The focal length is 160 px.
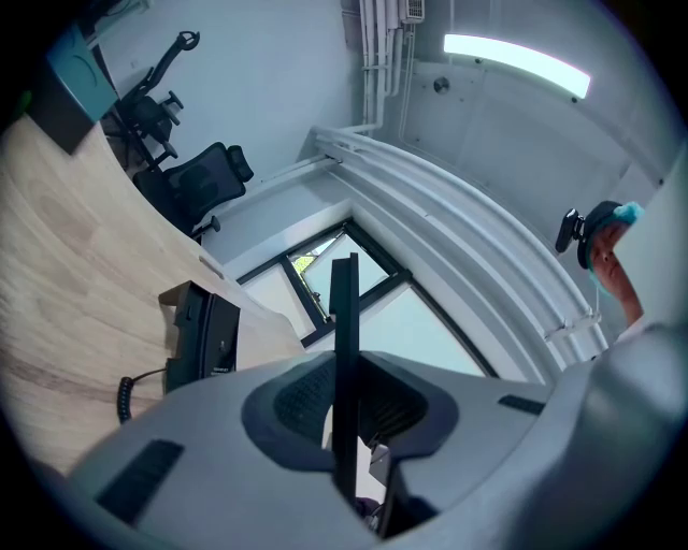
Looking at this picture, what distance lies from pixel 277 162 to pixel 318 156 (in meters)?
0.545

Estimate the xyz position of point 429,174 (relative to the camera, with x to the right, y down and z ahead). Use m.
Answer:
(0.557, -0.654, 0.900)

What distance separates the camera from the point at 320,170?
6.204 feet

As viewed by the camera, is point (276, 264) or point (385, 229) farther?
point (276, 264)

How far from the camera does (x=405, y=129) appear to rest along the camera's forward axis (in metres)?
1.822

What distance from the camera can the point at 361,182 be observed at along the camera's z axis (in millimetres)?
1622

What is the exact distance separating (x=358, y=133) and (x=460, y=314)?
247.0 centimetres

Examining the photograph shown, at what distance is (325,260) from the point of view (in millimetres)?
1823

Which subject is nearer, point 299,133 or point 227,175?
point 227,175

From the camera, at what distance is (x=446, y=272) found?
107.9cm

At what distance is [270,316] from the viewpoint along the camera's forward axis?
28.05 inches

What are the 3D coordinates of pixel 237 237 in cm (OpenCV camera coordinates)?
(-106.3, -35.4, 141.3)

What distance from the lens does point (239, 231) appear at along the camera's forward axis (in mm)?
1463

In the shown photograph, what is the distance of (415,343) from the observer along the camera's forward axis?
115.6cm

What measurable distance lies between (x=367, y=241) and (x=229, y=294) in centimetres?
135.0

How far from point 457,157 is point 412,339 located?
217.0 centimetres

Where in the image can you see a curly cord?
(123,399)

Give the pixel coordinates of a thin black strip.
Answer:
(345, 322)

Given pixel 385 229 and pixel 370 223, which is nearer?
pixel 385 229
